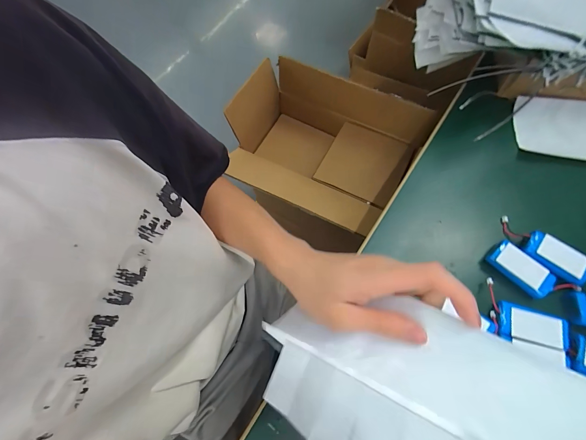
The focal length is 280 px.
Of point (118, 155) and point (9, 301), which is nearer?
point (9, 301)

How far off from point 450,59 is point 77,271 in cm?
53.2

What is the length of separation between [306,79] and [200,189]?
478 mm

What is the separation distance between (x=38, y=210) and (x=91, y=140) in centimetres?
5.8

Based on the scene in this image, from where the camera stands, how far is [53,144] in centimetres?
18.2

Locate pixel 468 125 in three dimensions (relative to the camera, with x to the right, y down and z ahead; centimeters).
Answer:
(26.0, -14.1, 41.8)

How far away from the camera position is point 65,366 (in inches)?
8.26

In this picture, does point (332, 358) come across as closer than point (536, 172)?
Yes

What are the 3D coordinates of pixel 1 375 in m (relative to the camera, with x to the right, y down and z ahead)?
(-0.173, 0.092, 0.167)

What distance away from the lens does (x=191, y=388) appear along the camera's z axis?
386 millimetres

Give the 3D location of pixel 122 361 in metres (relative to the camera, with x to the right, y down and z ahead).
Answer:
(-0.156, 0.129, 0.258)

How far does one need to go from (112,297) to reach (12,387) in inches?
2.95

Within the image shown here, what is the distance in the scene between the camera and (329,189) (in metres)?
0.674

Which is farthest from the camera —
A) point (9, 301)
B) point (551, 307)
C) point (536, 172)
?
point (536, 172)

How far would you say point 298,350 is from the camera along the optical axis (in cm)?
25.2

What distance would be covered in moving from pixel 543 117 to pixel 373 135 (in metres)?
0.355

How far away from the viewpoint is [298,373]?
242mm

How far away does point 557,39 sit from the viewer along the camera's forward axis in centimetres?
34.8

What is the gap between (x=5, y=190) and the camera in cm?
16.1

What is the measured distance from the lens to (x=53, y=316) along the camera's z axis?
18.9cm

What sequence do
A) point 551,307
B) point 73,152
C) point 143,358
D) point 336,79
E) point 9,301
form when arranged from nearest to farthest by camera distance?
point 9,301 < point 73,152 < point 143,358 < point 551,307 < point 336,79

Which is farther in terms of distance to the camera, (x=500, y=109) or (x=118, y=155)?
(x=500, y=109)

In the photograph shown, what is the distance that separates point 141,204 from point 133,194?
0.042 ft
